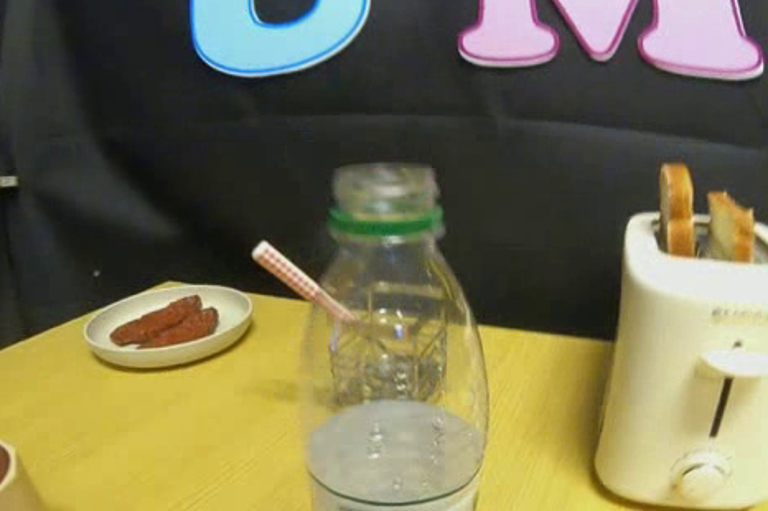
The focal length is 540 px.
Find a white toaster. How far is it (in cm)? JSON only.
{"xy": [729, 322], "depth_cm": 22.7}
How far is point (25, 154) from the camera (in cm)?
92.0
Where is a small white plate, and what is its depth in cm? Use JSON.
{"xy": [142, 358], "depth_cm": 52.4}
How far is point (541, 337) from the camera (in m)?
0.531
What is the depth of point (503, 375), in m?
0.458
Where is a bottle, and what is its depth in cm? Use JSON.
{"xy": [391, 366], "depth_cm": 14.5}
